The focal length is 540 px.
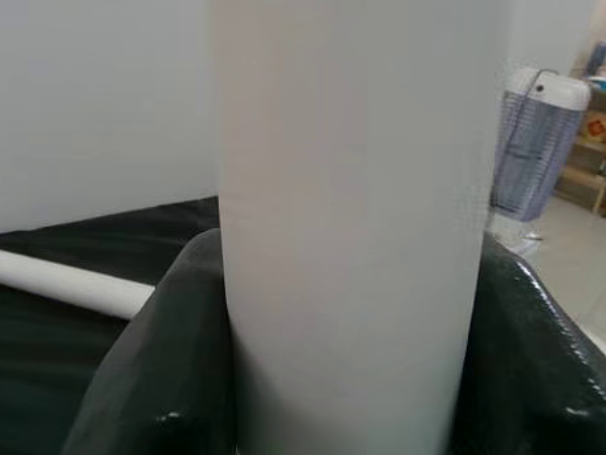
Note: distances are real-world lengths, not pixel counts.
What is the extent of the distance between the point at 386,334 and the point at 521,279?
0.070ft

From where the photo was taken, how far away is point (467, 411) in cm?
6.9

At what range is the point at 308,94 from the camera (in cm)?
5.4

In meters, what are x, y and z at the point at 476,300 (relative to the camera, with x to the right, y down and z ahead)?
(0.022, 0.009, 0.069)

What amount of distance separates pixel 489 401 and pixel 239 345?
30 mm

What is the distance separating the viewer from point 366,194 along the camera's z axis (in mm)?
56

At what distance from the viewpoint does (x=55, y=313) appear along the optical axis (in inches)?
16.34

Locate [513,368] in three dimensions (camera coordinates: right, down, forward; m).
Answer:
(0.023, 0.015, 0.060)

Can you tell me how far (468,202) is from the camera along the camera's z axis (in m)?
0.060

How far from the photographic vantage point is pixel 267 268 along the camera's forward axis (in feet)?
0.199

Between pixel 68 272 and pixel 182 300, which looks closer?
pixel 182 300

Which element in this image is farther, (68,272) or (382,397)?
(68,272)

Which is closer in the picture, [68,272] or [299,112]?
[299,112]

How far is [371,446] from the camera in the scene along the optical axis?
0.066 meters

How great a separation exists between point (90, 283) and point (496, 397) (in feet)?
1.304

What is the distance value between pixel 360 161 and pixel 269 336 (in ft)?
0.075

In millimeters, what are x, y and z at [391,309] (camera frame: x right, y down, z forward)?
(10, 9, 59)

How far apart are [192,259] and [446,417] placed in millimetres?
39

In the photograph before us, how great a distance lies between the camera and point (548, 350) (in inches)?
2.34

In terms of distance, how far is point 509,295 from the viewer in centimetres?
6.7

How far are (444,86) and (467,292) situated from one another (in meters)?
0.024
